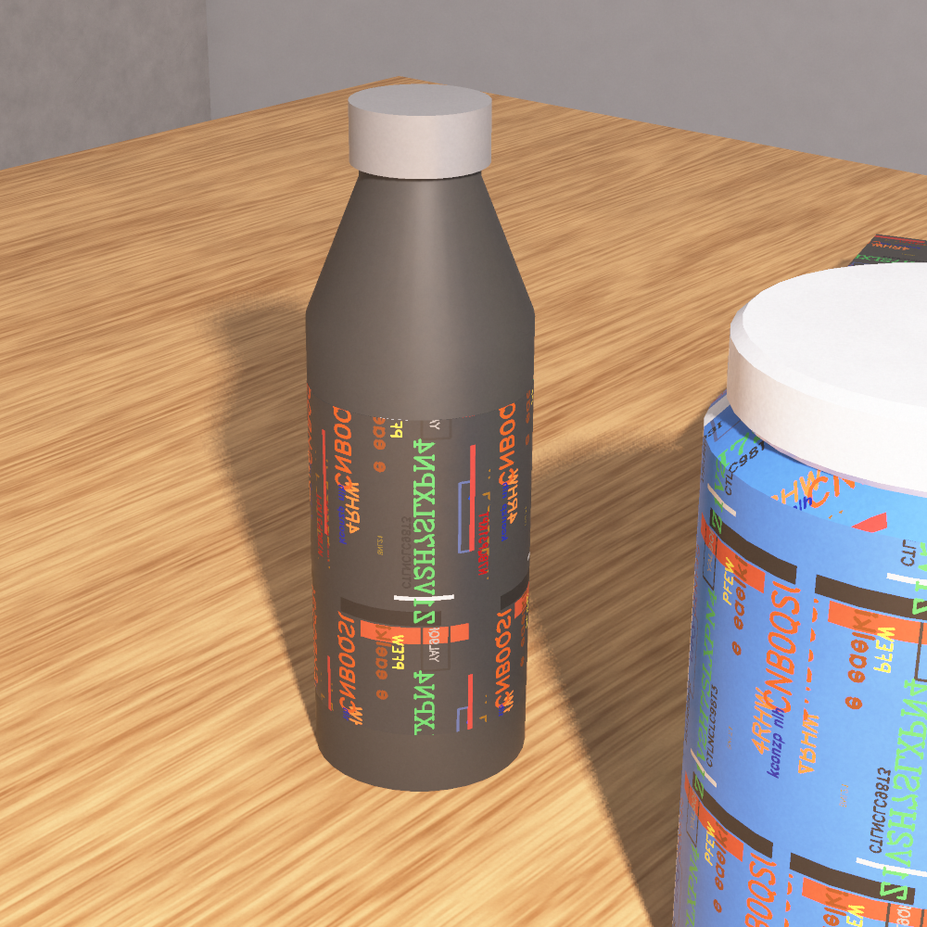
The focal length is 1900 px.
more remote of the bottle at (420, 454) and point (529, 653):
point (529, 653)
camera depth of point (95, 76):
420.5 cm
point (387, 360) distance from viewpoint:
39.4 cm
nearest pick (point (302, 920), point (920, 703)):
point (920, 703)
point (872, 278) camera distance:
35.1 cm
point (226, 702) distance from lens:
47.1 cm
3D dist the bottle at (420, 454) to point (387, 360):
2.2 cm
